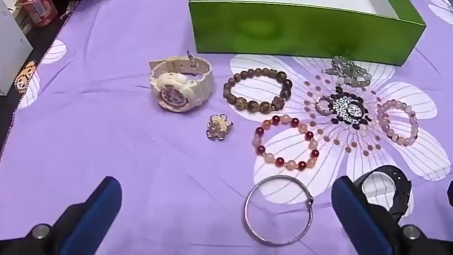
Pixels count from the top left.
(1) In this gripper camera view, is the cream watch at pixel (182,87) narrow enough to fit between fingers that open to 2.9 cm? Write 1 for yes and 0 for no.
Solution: 0
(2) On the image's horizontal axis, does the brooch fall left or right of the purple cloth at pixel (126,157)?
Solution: right
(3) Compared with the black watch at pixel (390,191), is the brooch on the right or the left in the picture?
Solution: left
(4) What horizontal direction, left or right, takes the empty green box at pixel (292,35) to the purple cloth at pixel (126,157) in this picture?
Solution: left
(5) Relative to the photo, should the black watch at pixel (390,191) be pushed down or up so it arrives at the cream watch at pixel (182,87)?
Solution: up
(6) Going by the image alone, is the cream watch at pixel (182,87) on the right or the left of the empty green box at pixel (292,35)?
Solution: left
